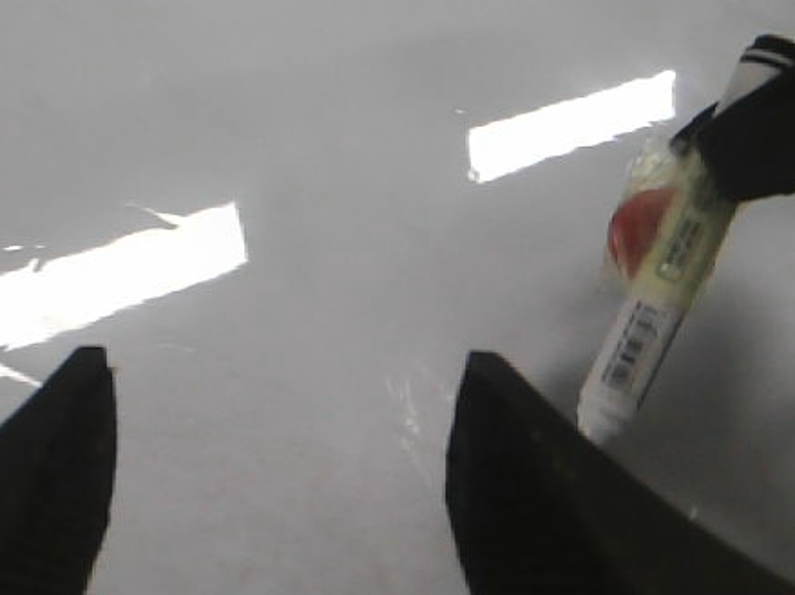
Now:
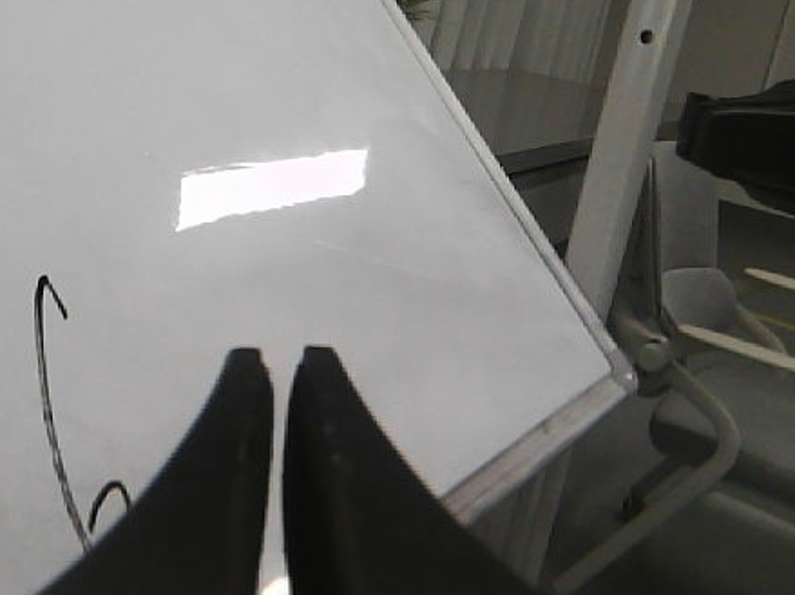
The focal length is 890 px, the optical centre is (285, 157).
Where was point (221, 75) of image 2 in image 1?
[522, 0]
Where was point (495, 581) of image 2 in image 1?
on the gripper
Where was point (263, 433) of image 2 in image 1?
on the gripper
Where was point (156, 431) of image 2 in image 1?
hidden
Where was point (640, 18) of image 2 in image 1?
out of view
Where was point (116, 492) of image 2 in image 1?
hidden
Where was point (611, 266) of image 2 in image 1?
out of view
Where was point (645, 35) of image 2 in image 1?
out of view
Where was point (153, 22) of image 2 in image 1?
out of view
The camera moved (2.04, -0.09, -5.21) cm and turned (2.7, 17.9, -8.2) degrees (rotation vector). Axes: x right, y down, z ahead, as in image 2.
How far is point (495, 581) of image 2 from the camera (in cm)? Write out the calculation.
In image 1: it moves with the camera, so can't triangulate
Depth by eye ≈ 6.7 cm
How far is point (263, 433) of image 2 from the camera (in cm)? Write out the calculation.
In image 1: it moves with the camera, so can't triangulate
Depth by eye ≈ 9.2 cm
